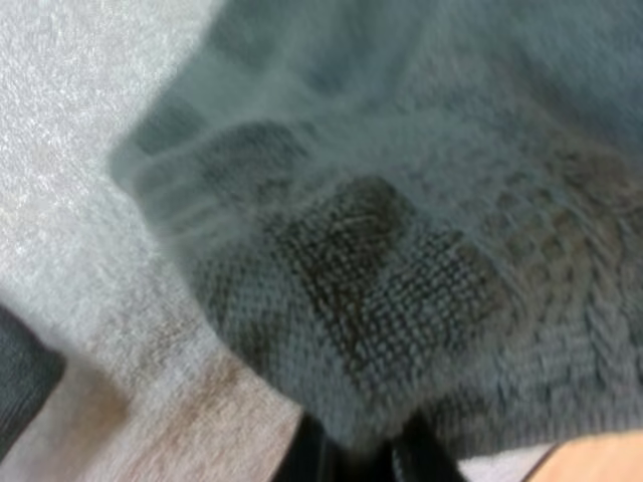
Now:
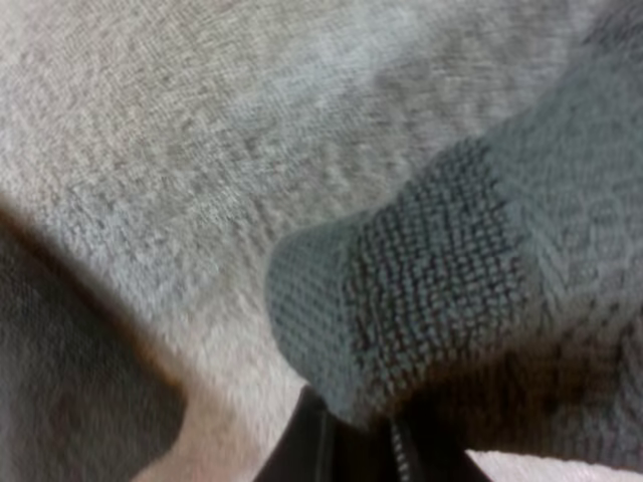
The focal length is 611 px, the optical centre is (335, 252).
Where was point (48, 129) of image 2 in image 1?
out of view
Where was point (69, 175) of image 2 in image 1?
out of view
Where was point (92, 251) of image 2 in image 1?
out of view
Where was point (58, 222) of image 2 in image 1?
out of view
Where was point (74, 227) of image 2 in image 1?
out of view
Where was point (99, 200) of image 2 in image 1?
out of view
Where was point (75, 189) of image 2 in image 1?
out of view
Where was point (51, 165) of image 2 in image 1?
out of view
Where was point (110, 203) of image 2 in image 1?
out of view
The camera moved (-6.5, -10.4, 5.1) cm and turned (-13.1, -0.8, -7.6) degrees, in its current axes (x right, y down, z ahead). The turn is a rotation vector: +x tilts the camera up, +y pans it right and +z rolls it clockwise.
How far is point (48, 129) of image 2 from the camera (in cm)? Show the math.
Match in image 1: out of view, so can't triangulate
Depth: about 21.7 cm
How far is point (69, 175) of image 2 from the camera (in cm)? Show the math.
Match in image 1: out of view, so can't triangulate
Depth: about 22.3 cm
